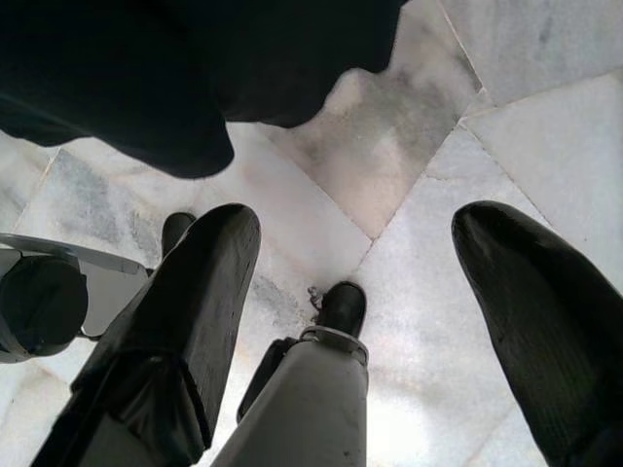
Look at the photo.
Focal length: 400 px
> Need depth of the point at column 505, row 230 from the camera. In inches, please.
3.3 inches
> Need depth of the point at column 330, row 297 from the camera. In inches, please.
24.5 inches
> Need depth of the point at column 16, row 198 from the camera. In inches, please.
27.4 inches
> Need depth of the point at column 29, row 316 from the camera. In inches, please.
11.9 inches
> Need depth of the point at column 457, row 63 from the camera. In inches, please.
24.1 inches
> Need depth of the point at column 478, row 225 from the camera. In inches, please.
3.6 inches
